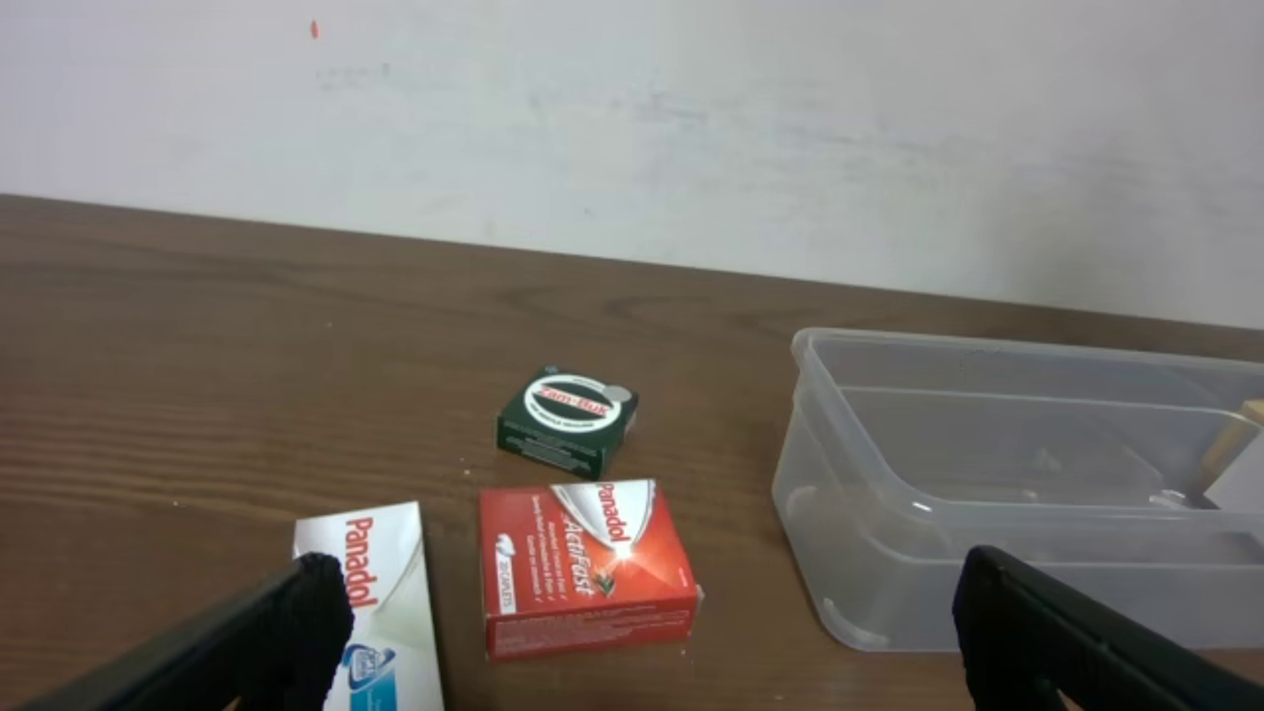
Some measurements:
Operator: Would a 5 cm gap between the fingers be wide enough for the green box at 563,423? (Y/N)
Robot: N
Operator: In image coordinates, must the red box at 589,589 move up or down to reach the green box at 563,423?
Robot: Up
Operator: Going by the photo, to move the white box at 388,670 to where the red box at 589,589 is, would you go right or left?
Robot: Right
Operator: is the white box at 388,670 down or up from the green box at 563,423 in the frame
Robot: Down
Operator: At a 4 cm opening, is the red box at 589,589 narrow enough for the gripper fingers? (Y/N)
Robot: N
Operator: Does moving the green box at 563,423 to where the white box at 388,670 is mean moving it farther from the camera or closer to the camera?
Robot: Closer
